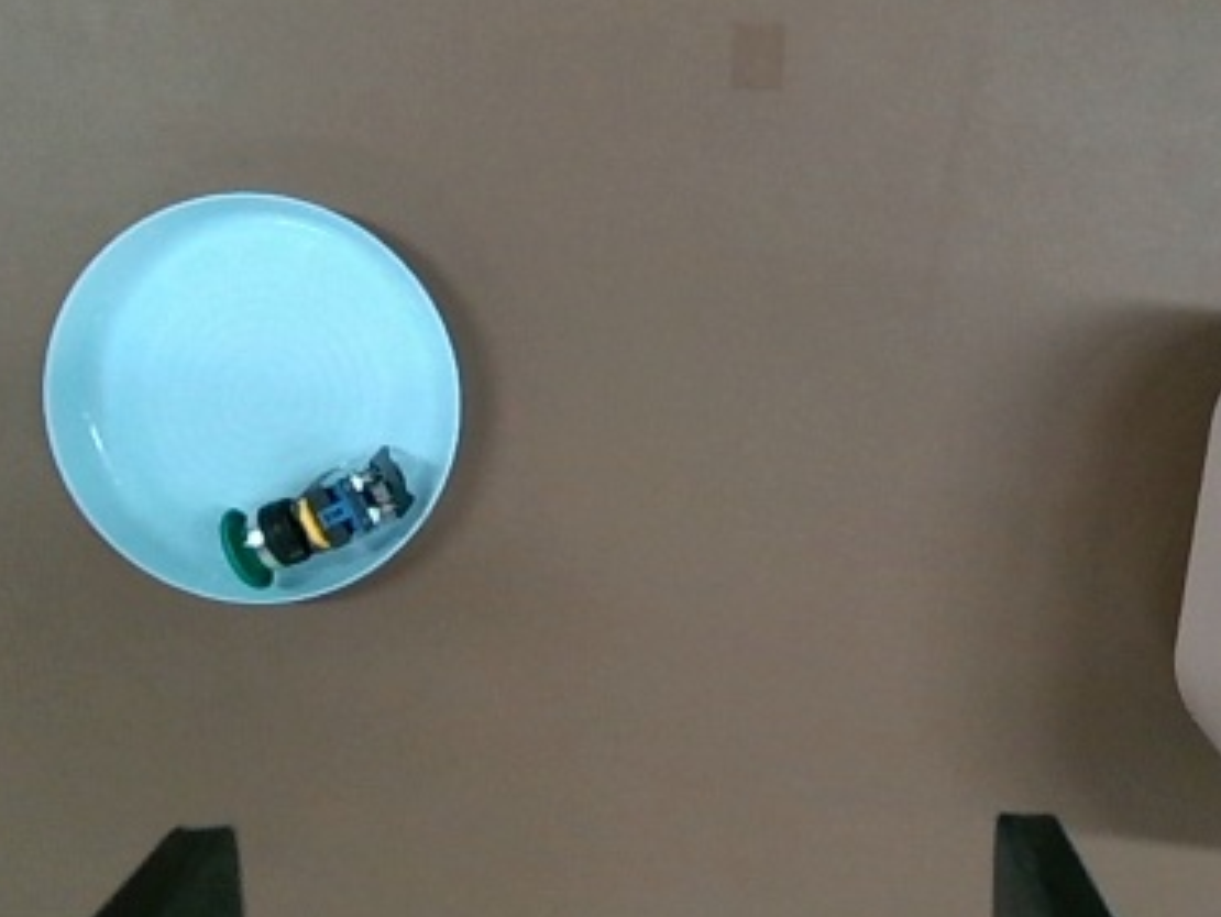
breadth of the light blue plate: 0.18 meters.
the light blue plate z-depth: 0.58 meters.
